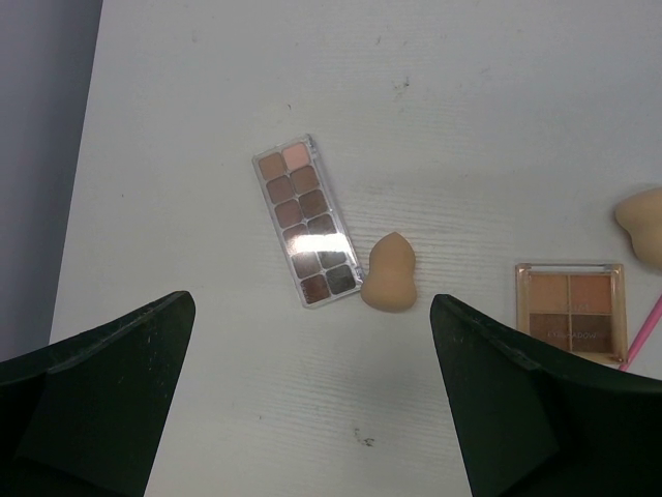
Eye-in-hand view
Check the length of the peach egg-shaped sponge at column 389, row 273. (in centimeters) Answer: About 5.3 cm.
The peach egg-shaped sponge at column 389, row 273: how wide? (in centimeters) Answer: About 3.2 cm.
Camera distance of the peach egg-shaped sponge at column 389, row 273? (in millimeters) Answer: About 273 mm.
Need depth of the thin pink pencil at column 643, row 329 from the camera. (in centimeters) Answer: About 26.8 cm.
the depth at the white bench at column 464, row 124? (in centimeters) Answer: About 30.4 cm.
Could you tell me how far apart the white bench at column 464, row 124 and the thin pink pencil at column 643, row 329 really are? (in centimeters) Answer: About 18.7 cm.
